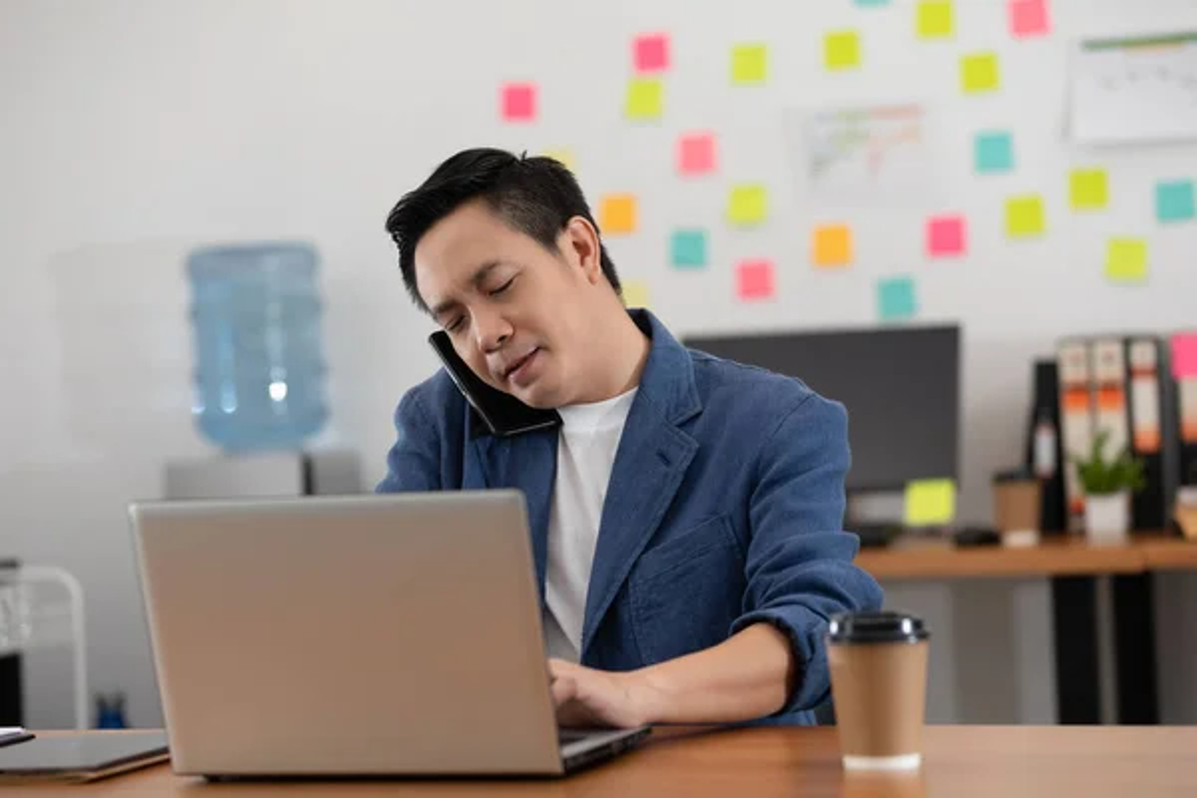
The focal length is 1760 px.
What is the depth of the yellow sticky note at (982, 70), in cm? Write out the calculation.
Opposite edges: (979, 52), (979, 92)
Physical size ≈ 8.3 cm
Size in pixels = 92 − 52 = 40 px
Depth = focal length × physical size / size in pixels = 1760 × 8.3 / 40 = 365.2 cm
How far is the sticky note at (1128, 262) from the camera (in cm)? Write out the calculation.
Opposite edges: (1125, 237), (1125, 282)
Physical size ≈ 9.2 cm
Size in pixels = 282 − 237 = 45 px
Depth = focal length × physical size / size in pixels = 1760 × 9.2 / 45 = 359.8 cm
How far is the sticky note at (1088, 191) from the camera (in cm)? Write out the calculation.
Opposite edges: (1088, 167), (1088, 210)
Physical size ≈ 8.7 cm
Size in pixels = 210 − 167 = 43 px
Depth = focal length × physical size / size in pixels = 1760 × 8.7 / 43 = 356.1 cm
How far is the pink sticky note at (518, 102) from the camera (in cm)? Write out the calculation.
Opposite edges: (518, 81), (518, 122)
Physical size ≈ 8.8 cm
Size in pixels = 122 − 81 = 41 px
Depth = focal length × physical size / size in pixels = 1760 × 8.8 / 41 = 377.8 cm
